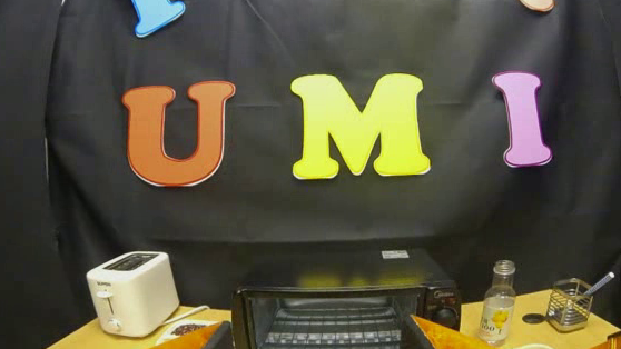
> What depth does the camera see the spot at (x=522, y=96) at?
~79.1 cm.
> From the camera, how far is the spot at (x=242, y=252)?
~83.3 cm.
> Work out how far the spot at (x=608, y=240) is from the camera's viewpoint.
~70.5 cm.
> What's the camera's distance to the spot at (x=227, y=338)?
~13.2 cm.
